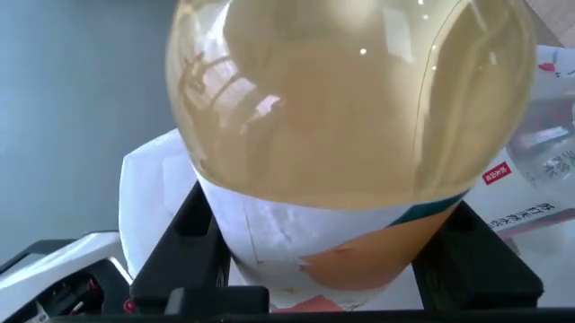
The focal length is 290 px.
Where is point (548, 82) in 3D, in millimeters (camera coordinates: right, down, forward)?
(185, -54, 204)

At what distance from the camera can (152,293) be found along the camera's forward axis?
0.066m

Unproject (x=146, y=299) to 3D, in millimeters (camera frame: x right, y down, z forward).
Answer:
(-31, 32, 66)

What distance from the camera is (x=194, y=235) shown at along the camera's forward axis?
3.24 inches

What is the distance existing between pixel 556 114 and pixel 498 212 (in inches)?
3.15

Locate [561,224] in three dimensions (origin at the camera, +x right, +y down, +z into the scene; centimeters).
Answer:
(19.9, 4.7, 20.9)

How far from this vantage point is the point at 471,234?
0.251 feet

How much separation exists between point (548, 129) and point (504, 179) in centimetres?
4.5

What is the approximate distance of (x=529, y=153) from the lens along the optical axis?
21.8 centimetres

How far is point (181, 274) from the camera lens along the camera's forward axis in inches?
2.77

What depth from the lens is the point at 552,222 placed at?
0.207 metres

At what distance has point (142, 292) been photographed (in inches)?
2.61

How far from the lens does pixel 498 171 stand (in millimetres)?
227

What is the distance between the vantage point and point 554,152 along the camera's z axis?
208 mm
